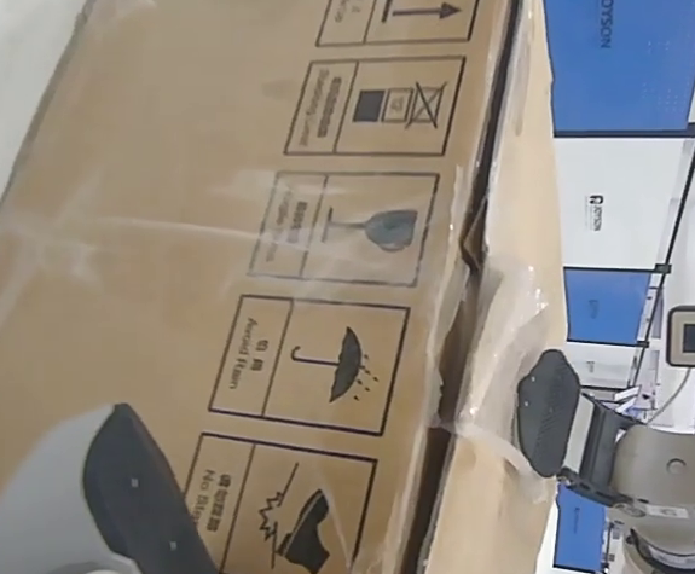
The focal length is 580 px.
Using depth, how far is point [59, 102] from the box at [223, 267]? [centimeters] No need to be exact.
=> Approximately 10 centimeters
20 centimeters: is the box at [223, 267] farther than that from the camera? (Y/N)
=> N
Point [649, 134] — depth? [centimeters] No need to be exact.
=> Approximately 299 centimeters
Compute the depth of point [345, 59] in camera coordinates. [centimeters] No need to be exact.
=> Approximately 18 centimeters
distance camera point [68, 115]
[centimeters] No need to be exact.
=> Approximately 22 centimeters
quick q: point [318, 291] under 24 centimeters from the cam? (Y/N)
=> Y
